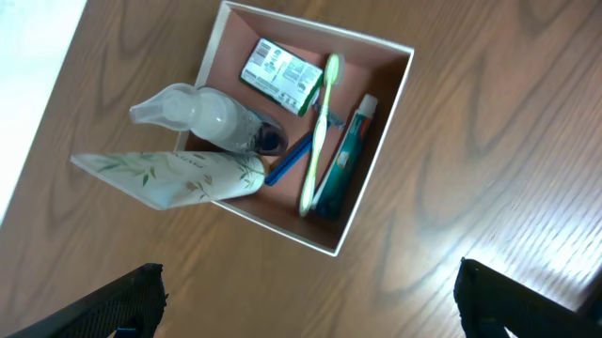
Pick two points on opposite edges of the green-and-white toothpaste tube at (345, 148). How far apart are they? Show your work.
Actual size: about 14.4 cm
Edges: (322, 216), (365, 95)
Apparent size = sqrt((365 - 322)^2 + (216 - 95)^2) = 128 px
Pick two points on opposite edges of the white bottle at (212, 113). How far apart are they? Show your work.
Actual size: about 4.4 cm
Edges: (205, 139), (219, 91)
Apparent size = sqrt((219 - 205)^2 + (139 - 91)^2) = 50 px
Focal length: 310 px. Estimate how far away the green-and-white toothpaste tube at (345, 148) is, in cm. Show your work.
Depth = focal length * actual size / apparent size = 310 * 14.4 / 128 = 34.9 cm
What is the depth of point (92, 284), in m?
0.46
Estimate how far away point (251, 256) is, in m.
0.39
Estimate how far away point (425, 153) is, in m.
0.33
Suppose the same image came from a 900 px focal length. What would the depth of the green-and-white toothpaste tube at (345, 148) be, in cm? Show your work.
Depth = focal length * actual size / apparent size = 900 * 14.4 / 128 = 101.2 cm
